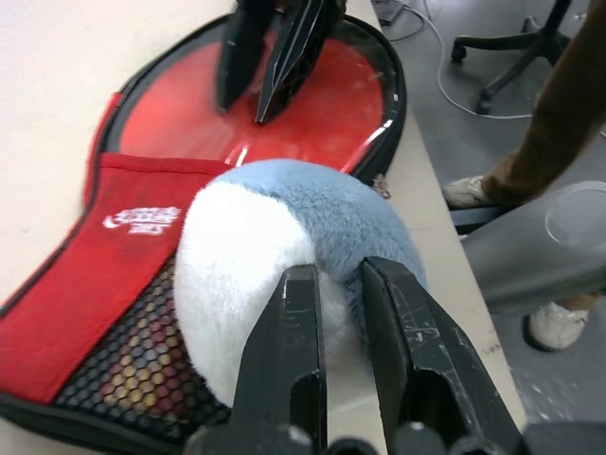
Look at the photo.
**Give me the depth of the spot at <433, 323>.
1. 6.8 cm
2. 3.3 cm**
1

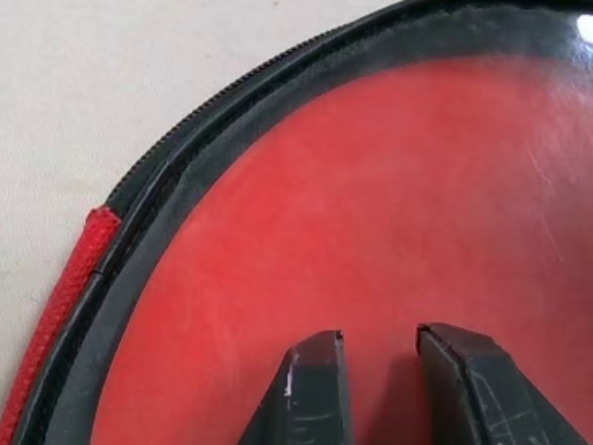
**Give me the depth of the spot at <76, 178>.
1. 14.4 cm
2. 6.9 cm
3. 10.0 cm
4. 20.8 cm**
1

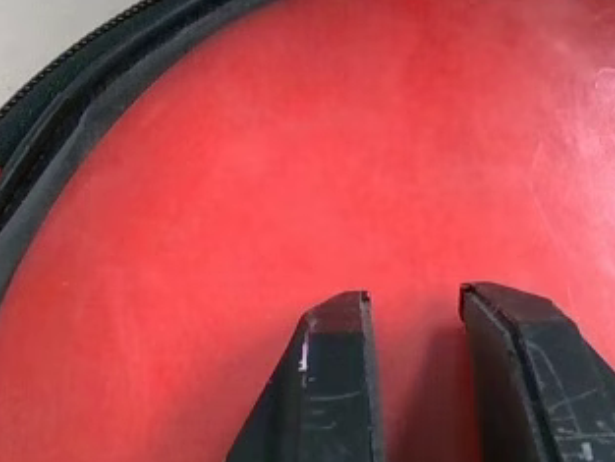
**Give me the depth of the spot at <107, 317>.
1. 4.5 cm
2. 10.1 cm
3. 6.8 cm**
2

